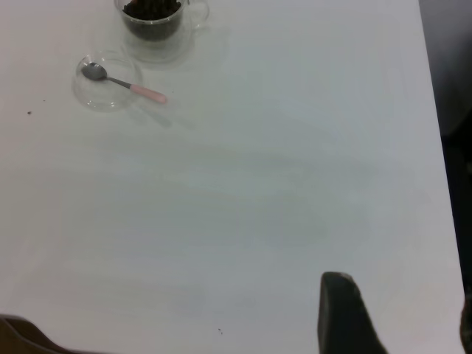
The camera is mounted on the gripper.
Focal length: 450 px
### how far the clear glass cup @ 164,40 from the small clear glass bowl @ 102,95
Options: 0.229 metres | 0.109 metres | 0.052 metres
0.109 metres

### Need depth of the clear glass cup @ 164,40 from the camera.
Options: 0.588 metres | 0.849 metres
0.588 metres

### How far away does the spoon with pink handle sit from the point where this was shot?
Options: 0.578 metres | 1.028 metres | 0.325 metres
0.578 metres

